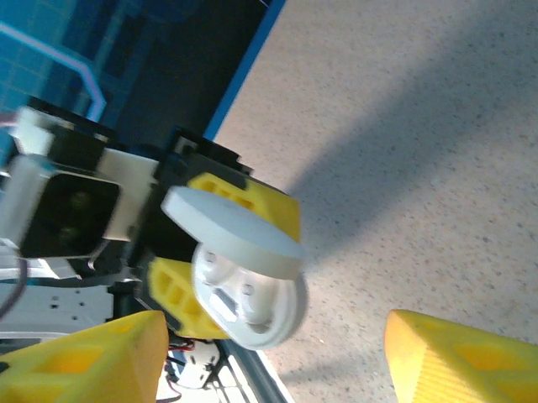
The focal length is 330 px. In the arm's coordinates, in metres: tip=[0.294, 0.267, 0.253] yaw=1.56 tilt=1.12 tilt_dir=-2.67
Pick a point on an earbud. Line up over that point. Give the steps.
Earbud: pixel (258, 289)
Going straight down, the gripper lands at: (499, 349)
Gap right in the picture ≈ -0.022 m
Gap up in the picture ≈ 0.017 m
Picture right, in the arm's axes = (cos(yaw), sin(yaw)) = (cos(1.56), sin(1.56)) = (0.011, 1.000)
Picture up, in the arm's axes = (-sin(yaw), cos(yaw)) = (-1.000, 0.011)
Move = gap right × picture right + gap up × picture up = -0.022 × (0.011, 1.000) + 0.017 × (-1.000, 0.011) = (-0.017, -0.022) m
Target = tip + move = (0.294, 0.267) + (-0.017, -0.022) = (0.277, 0.245) m
Distance to move = √((-0.017)² + (-0.022)²) = 0.028 m
Lined up before the move (within 0.02 m)? 0.028 ≥ 0.02, so no
